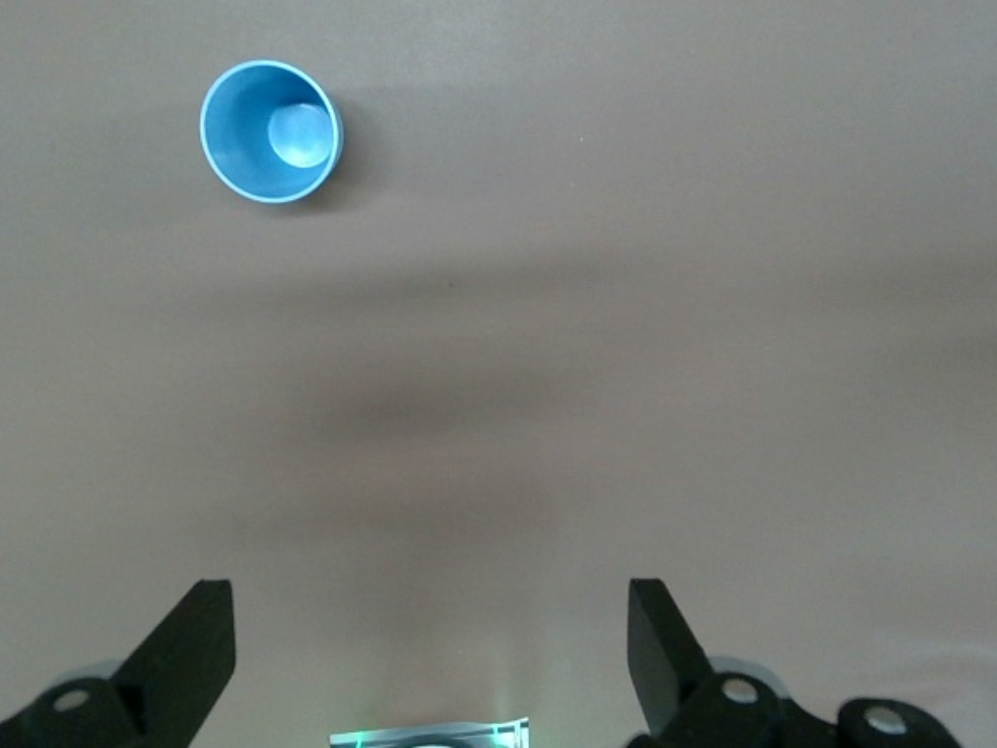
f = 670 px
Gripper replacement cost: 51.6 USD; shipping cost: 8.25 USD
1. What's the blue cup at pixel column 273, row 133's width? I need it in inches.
3.9 inches.
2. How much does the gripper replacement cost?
The gripper replacement costs 51.6 USD.
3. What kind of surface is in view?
A smooth, greyish-beige surface
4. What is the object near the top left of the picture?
A blue cup
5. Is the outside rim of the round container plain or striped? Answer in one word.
Plain
